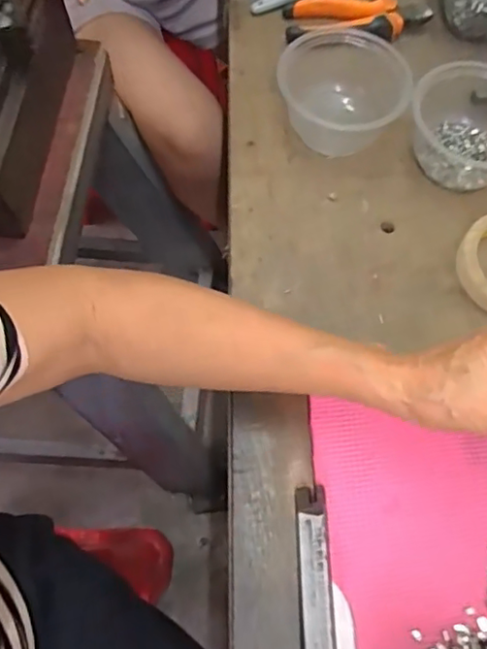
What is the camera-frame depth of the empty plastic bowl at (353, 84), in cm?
53.1
